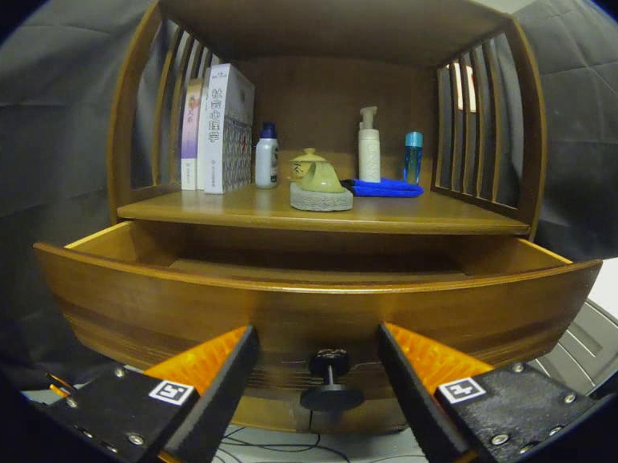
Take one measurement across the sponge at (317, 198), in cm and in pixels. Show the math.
Physical size ≈ 7.1 cm
Edges: (290, 195), (352, 202)
Apparent size = √((352 - 290)² + (202 - 195)²) = 62 px
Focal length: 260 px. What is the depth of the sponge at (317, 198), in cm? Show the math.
Distance = focal length × physical size / apparent size = 260 × 7.1 / 62 = 29.8 cm
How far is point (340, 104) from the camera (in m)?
0.54
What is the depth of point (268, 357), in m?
0.14
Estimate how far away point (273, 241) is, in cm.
45.8
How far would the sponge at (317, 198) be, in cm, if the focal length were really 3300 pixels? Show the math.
Distance = focal length × physical size / apparent size = 3300 × 7.1 / 62 = 377.9 cm
